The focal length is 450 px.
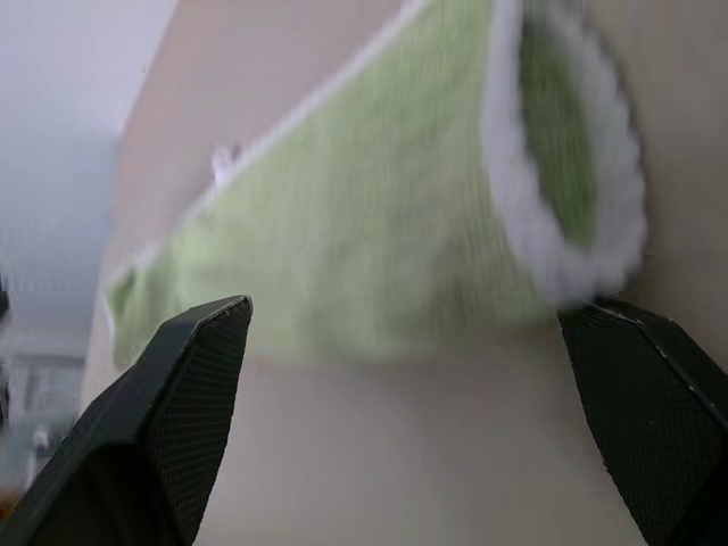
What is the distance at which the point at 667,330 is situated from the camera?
2.75 inches

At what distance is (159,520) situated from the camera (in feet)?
0.20

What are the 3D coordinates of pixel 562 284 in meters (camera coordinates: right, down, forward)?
(0.037, 0.002, 0.082)

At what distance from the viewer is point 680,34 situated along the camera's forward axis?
9.0cm

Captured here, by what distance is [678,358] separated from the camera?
0.213ft

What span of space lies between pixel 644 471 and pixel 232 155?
0.919 ft

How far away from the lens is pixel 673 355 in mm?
65

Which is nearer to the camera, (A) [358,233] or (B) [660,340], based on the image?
(B) [660,340]

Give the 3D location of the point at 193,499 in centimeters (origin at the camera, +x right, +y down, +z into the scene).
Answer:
(-2.5, 3.5, 6.8)

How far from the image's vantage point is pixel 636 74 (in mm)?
93

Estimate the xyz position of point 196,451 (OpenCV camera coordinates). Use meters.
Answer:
(-0.025, 0.028, 0.069)

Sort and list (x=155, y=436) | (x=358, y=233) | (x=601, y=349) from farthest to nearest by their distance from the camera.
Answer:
1. (x=358, y=233)
2. (x=601, y=349)
3. (x=155, y=436)

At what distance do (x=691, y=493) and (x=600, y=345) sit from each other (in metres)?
0.03

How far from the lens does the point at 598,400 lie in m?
0.08

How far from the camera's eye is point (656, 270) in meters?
0.09

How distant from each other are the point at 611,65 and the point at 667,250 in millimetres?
42

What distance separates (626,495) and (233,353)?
0.07 m

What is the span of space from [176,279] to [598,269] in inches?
9.96

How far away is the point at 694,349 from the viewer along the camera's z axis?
6.7 centimetres

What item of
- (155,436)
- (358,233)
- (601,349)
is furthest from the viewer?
(358,233)

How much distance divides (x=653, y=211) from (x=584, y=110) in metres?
0.03

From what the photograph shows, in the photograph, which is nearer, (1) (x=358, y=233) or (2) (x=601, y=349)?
(2) (x=601, y=349)
